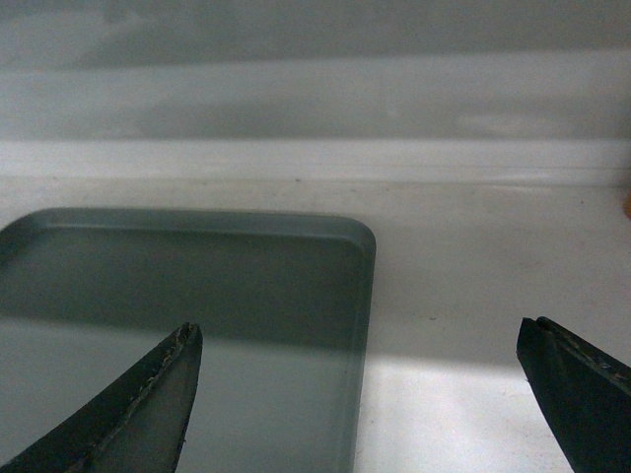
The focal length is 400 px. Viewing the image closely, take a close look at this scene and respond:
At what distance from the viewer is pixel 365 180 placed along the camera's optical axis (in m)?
0.405

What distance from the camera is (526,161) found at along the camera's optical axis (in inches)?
14.39

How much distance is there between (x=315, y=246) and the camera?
33.2 cm

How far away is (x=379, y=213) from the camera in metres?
0.366

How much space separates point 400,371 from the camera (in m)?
0.241

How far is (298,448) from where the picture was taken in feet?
0.683

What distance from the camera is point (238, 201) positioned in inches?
15.85

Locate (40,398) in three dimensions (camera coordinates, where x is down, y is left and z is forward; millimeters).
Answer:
(99, 180, 248)

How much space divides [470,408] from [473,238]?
0.153 m

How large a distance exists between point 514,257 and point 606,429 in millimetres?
257

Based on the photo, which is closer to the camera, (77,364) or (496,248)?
(77,364)

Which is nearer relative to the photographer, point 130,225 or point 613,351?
point 613,351

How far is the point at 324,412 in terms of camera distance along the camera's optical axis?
222 mm

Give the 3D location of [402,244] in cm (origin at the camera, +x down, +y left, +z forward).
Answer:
(0.2, -6.6, 33.1)

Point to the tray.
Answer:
[196, 286]

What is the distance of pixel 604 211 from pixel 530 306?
5.54 inches

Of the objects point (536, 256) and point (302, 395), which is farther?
point (536, 256)

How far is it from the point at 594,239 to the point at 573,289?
0.063m
